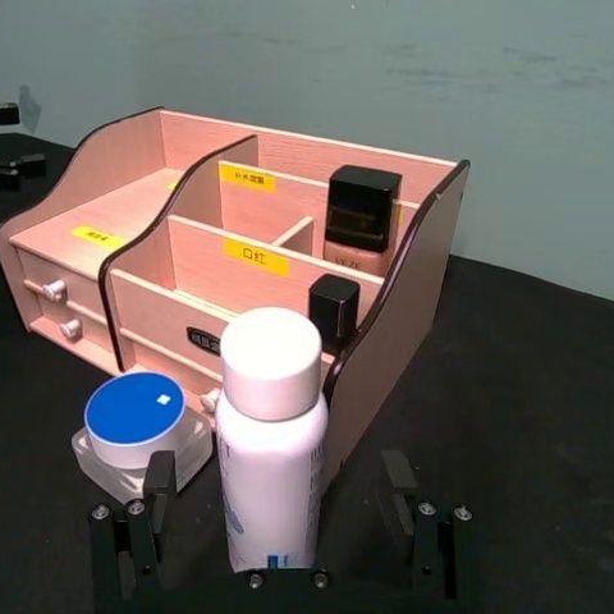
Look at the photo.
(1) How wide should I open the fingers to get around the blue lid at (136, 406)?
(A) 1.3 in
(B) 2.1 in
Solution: B
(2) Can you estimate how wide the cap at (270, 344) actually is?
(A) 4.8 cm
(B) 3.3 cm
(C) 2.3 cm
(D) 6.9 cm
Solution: B
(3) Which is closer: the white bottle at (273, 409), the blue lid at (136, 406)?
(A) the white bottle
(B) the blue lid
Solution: A
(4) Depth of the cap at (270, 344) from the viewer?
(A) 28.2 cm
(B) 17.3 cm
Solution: B
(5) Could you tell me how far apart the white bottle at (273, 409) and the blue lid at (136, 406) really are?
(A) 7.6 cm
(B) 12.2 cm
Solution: B
